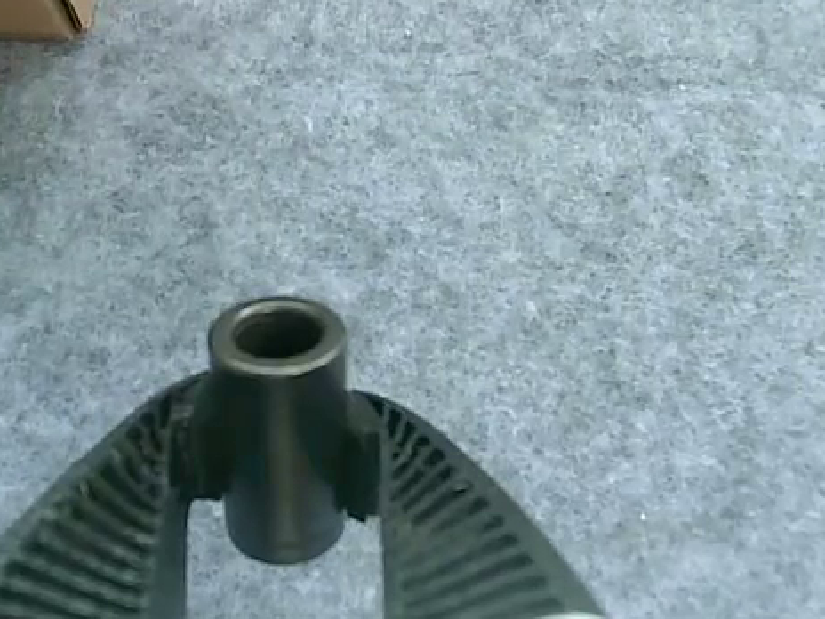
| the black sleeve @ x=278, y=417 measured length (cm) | 3.9 |
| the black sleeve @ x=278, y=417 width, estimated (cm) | 2.2 |
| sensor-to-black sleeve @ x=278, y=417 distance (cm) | 10.4 |
